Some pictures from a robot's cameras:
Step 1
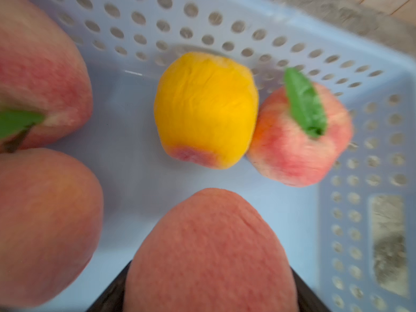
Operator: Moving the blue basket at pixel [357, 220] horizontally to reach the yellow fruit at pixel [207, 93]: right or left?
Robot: left
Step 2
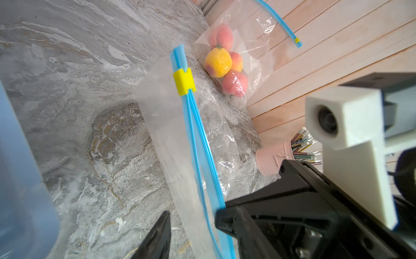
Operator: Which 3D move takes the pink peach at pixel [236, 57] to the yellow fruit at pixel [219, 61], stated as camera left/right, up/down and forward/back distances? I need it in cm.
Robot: 5.5 left, then 3.1 down, then 3.9 back
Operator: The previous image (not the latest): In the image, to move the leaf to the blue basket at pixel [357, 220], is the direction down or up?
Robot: down
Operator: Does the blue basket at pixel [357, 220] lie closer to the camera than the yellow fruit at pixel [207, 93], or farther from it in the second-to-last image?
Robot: farther
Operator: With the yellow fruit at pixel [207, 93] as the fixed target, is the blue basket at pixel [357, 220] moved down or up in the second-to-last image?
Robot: up
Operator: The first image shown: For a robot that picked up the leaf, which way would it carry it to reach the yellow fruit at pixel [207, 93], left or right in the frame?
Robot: left
